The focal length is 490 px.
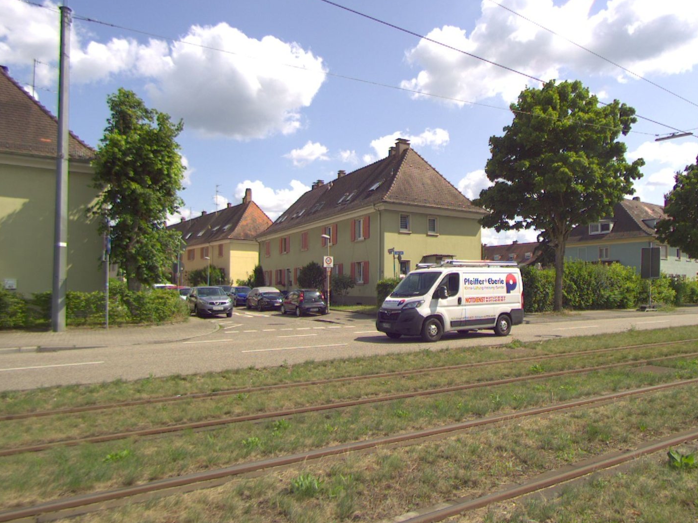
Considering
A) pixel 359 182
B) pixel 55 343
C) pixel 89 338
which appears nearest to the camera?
pixel 55 343

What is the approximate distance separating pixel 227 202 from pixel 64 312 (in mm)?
51885

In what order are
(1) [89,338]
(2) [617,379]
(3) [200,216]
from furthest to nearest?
(3) [200,216] > (1) [89,338] > (2) [617,379]

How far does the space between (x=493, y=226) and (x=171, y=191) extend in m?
16.2

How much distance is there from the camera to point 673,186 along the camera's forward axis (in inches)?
1483

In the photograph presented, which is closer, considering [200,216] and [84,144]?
[84,144]

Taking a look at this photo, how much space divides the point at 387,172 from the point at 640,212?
3357 cm

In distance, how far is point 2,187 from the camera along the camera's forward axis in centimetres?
2020

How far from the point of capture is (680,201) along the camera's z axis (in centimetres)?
3927

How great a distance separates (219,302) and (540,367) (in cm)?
1924

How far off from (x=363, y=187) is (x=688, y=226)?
26223 millimetres

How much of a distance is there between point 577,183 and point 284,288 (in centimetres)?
2596

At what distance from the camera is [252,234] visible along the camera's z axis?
58.9 metres

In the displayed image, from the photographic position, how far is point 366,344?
12920mm

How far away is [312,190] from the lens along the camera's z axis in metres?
47.4

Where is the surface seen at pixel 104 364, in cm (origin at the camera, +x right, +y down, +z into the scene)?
(-518, 210, 1064)

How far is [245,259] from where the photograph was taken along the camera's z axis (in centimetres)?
5825

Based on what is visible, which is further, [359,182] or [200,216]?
[200,216]

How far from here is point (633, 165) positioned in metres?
26.6

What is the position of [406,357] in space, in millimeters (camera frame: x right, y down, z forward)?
(1153, 1837, 9588)

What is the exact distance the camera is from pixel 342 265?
113 ft

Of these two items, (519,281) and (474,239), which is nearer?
(519,281)

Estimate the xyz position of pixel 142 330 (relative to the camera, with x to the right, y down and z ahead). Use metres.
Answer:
(-7.20, 2.32, 17.50)
